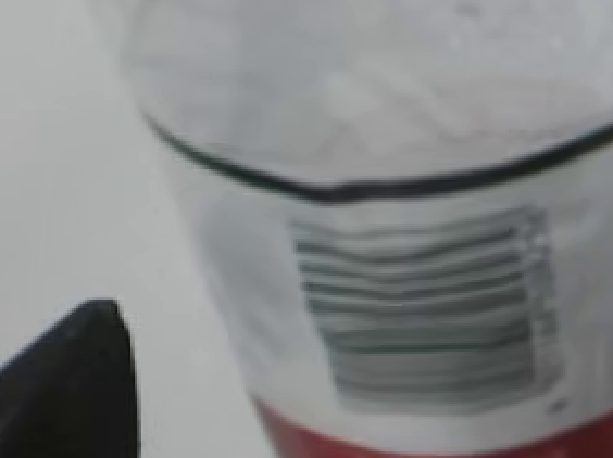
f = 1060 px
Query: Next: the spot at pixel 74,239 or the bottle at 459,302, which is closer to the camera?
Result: bottle at 459,302
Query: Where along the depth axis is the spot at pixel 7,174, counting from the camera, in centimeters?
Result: 32.6
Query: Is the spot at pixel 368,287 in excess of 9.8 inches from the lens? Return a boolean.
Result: false
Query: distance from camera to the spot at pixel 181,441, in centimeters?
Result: 23.8
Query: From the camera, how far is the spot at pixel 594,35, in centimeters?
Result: 29.8
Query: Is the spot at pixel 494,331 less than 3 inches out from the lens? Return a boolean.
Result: false
